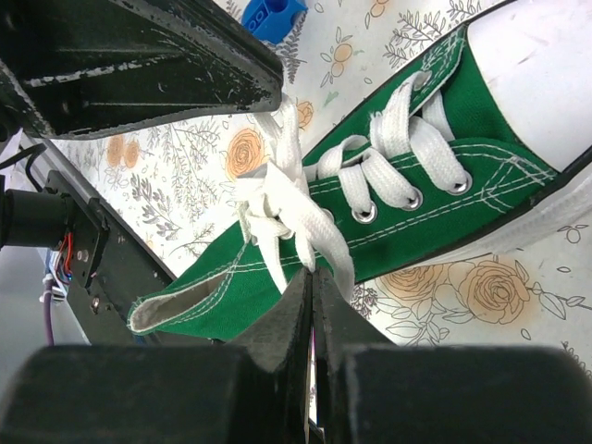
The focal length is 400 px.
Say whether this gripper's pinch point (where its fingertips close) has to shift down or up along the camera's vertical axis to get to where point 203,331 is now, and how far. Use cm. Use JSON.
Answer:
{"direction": "down", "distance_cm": 3.8}

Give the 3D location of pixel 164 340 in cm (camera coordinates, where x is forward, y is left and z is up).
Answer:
(32.7, 10.6, -9.6)

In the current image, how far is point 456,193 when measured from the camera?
137 mm

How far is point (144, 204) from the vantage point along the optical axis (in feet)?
1.244

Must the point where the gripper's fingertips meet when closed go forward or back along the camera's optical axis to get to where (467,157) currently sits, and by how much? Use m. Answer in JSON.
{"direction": "back", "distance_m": 0.018}

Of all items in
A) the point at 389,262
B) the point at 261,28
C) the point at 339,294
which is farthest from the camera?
the point at 261,28

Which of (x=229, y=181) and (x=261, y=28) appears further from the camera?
(x=229, y=181)

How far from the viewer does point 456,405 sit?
3.0cm

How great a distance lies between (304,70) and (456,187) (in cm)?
15.4

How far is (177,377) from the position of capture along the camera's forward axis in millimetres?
33

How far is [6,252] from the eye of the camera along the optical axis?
0.681m

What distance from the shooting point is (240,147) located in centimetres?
29.2

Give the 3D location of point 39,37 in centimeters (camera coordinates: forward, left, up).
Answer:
(12.7, 7.9, 5.7)

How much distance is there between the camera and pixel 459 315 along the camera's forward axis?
0.176 m

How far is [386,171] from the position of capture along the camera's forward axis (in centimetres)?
14.1

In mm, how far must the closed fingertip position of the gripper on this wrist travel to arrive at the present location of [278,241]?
25

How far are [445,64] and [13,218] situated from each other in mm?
451

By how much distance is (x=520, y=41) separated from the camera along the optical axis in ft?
0.428

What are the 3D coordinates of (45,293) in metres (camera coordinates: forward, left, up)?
(0.515, 0.315, -0.091)

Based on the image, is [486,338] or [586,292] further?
[486,338]

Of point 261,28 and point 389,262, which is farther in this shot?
point 261,28

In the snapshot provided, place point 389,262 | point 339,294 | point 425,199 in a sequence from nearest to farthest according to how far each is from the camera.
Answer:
1. point 339,294
2. point 425,199
3. point 389,262

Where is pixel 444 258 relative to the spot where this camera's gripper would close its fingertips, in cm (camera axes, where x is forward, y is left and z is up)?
(1.2, -5.4, 0.5)

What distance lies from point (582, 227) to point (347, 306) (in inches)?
4.30

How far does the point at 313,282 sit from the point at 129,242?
1.024ft

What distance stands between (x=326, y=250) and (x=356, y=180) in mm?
29

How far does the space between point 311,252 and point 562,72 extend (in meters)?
0.099
